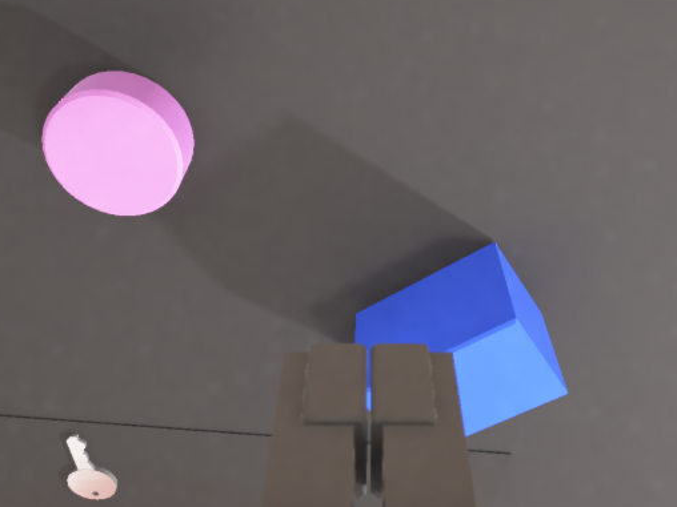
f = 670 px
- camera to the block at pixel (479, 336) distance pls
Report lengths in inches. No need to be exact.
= 9
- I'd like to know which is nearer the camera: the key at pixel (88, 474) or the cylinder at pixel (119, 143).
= cylinder
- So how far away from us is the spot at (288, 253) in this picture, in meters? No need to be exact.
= 0.28
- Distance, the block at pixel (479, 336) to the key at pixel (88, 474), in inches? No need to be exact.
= 9
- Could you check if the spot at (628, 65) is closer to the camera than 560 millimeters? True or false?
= true
